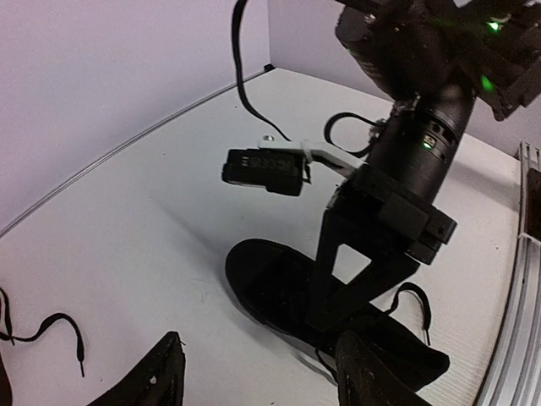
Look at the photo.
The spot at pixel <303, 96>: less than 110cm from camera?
yes
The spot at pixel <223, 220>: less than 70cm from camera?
yes
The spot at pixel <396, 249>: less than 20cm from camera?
yes
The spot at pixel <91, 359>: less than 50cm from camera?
yes
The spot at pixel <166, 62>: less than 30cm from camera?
no
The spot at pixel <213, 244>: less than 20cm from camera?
no
